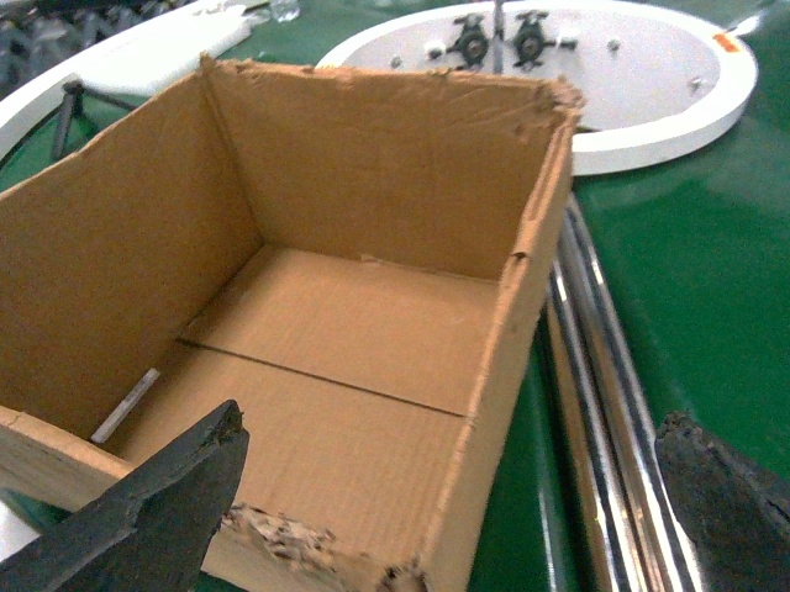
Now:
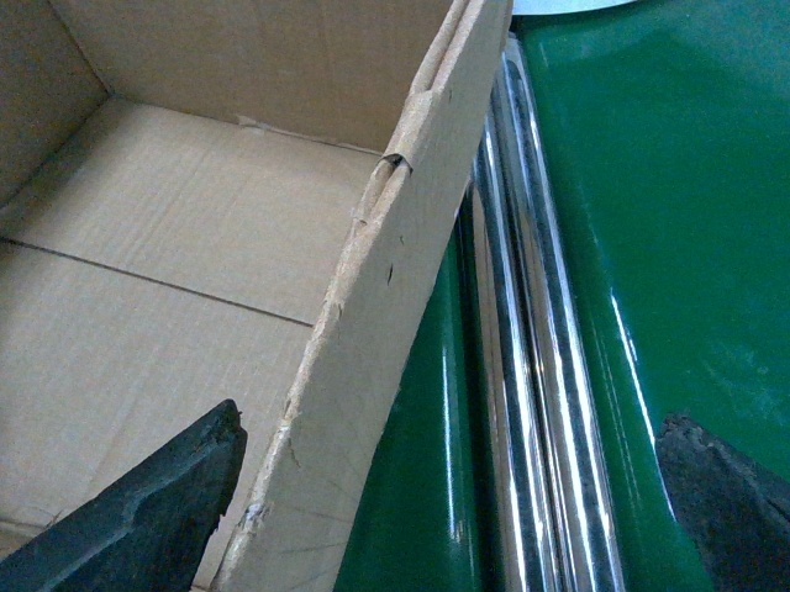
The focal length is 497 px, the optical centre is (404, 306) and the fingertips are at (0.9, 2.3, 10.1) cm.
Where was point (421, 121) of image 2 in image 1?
[532, 236]
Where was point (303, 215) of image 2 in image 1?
[414, 324]
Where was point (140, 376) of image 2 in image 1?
[292, 444]
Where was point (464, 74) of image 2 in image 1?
[550, 212]
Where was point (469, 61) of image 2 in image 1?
[552, 204]
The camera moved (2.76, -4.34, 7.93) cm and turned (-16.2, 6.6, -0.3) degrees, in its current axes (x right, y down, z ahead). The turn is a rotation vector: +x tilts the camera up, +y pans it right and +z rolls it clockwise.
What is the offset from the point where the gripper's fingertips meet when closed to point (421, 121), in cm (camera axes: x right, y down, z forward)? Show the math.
Same point in image 1: (532, 236)
Lens distortion: small
Corrected for the turn = (532, 236) rotated by (16.2, -6.6, 0.3) degrees = (481, 87)
Shift in x = 481 − 421 = 60 px
Pixels from centre = 481 − 404 = 77 px
Depth = (focal length × move right − pixels from centre × move ahead) ÷ shift = (497 × 2.76 − 77 × 7.93) ÷ 60 = (1371.72 − 610.61) ÷ 60 = 761.11 ÷ 60 = 12.7 cm
Right of the camera = (x − centre x) × depth ÷ focal length = (421 − 404) × 12.7 ÷ 497 = 0.4 cm
Down from the camera = (y − centre y) × depth ÷ focal length = (121 − 306) × 12.7 ÷ 497 = -4.7 cm
From the fingertips = (right, down, depth) − fingertips = (0.4, -4.7, 12.7) − (0.9, 2.3, 10.1) = (-0.5, -7.0, 2.6) cm
Between the fingers? no
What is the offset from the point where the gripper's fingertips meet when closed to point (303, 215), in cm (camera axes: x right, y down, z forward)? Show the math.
Same point in image 1: (414, 324)
Lens distortion: small
Corrected for the turn = (414, 324) rotated by (16.2, -6.6, 0.3) degrees = (356, 180)
Shift in x = 356 − 303 = 53 px
Pixels from centre = 356 − 404 = -48 px
Depth = (focal length × move right − pixels from centre × move ahead) ÷ shift = (497 × 2.76 − (-48) × 7.93) ÷ 53 = (1371.72 − (-380.64)) ÷ 53 = 1752.36 ÷ 53 = 33.1 cm
Right of the camera = (x − centre x) × depth ÷ focal length = (303 − 404) × 33.1 ÷ 497 = -6.7 cm
Down from the camera = (y − centre y) × depth ÷ focal length = (215 − 306) × 33.1 ÷ 497 = -6.1 cm
From the fingertips = (right, down, depth) − fingertips = (-6.7, -6.1, 33.1) − (0.9, 2.3, 10.1) = (-7.6, -8.4, 23.0) cm
Between the fingers? no
